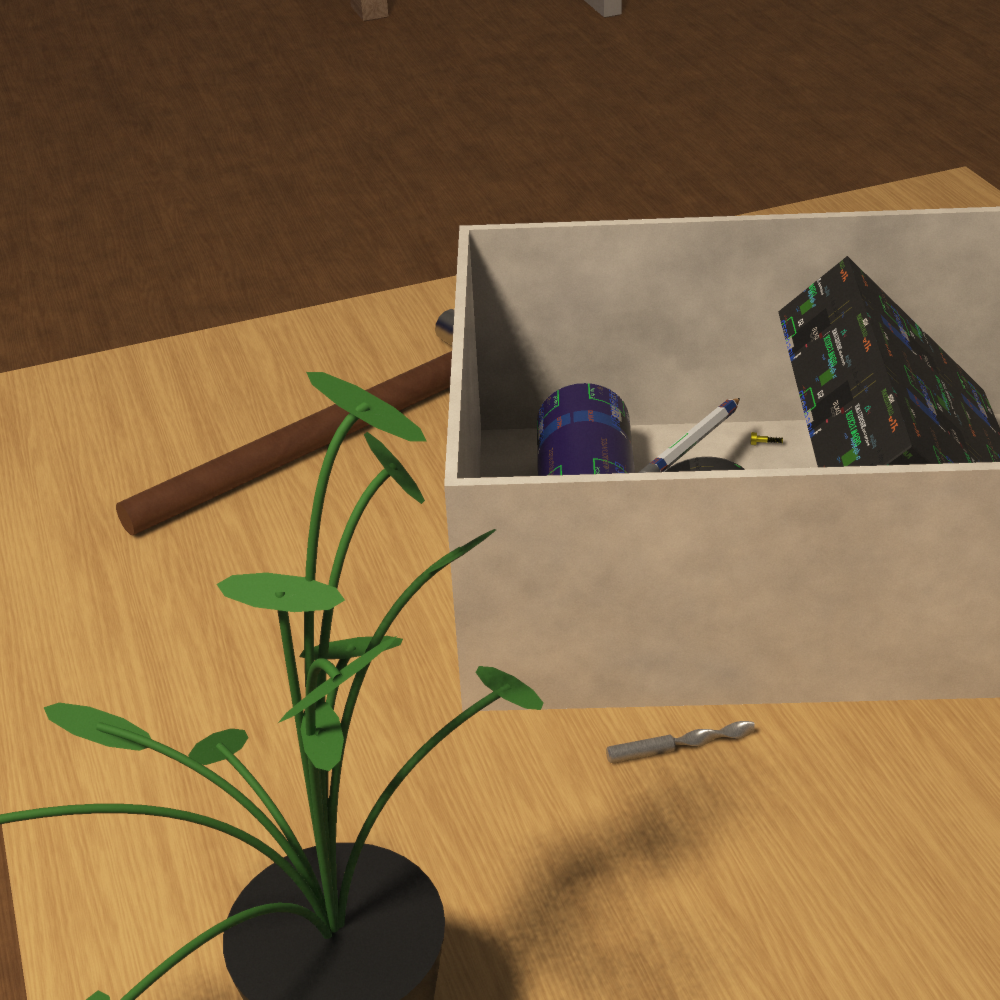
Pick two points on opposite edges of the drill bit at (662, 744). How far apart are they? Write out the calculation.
True size ≈ 8.9 cm
Edge pixels: (607, 755), (754, 726)
Apparent size = √((754 - 607)² + (755 - 726)²) = 150 px
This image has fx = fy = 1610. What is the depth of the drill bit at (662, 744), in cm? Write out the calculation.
Depth = focal length · true size / apparent size = 1610 · 8.9 / 150 = 95.5 cm
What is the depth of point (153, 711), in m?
0.98
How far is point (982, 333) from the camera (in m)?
1.15
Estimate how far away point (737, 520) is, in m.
0.88
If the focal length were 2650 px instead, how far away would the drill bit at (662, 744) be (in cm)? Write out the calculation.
Depth = focal length · true size / apparent size = 2650 · 8.9 / 150 = 157.2 cm
